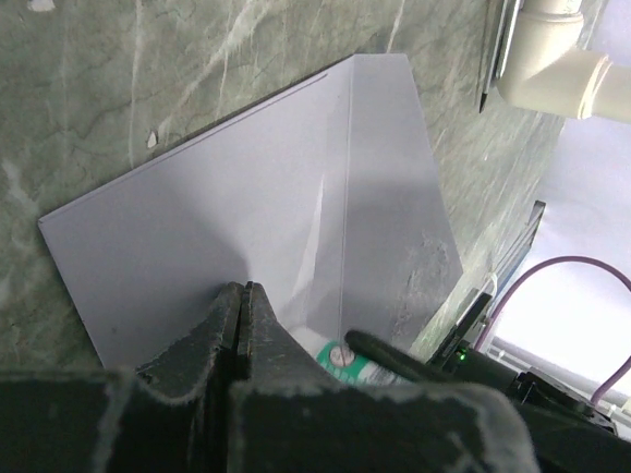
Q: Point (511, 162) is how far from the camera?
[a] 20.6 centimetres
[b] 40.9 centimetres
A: b
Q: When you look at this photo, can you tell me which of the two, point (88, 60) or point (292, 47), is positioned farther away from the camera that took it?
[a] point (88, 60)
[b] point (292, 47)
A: b
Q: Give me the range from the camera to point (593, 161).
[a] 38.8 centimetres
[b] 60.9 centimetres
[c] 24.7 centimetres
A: b
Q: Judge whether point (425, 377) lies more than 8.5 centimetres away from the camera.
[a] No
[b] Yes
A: b
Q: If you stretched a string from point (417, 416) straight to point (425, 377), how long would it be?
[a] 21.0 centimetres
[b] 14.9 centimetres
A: b
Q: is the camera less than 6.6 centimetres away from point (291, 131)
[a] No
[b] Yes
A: a
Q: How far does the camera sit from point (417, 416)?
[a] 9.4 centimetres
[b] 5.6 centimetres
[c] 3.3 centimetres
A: c
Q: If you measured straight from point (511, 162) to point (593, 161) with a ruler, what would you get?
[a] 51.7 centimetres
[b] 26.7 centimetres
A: b
